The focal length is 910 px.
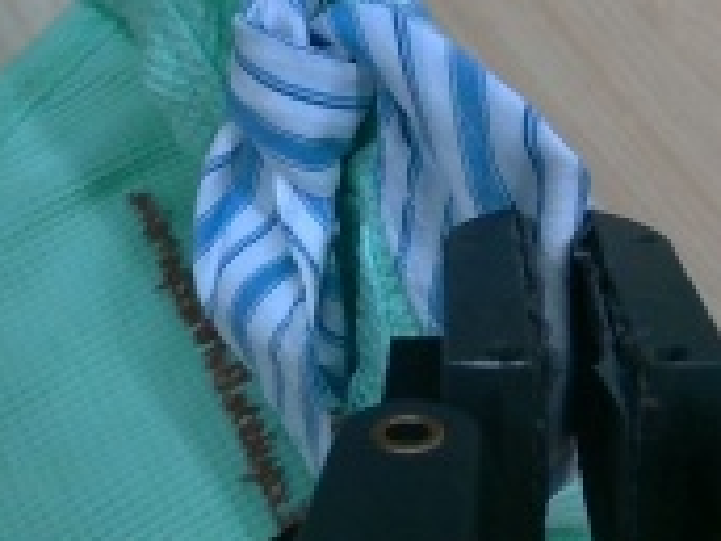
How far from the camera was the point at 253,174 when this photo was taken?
0.112m

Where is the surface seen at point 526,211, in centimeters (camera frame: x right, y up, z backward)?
(1.6, 0.6, -8.9)

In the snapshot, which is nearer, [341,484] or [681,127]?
[341,484]

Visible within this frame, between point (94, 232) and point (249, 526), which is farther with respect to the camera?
point (94, 232)

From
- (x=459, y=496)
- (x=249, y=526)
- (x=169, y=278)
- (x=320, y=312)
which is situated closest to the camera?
(x=459, y=496)

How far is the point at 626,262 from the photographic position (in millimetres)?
85

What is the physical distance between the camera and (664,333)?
74 mm

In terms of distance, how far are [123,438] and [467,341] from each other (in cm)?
13.6

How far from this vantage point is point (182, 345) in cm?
20.3

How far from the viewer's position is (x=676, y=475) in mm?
72

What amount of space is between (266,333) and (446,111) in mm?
32

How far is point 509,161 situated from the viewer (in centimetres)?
8.7

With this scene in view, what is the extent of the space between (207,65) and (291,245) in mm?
44

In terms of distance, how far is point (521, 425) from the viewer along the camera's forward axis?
0.073 m

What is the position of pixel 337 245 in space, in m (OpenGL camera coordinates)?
(-0.002, 0.003, -0.108)

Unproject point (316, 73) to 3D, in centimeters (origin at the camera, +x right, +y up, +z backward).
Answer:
(-0.5, 2.1, -9.9)

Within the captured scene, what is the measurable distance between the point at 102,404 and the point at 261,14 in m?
0.118

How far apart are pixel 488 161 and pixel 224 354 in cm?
12.5

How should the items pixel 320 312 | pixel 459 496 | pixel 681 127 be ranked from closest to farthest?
pixel 459 496 → pixel 320 312 → pixel 681 127

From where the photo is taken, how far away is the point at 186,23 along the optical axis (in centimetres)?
13.5

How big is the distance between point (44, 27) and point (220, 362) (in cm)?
10.1

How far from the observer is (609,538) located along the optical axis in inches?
3.06
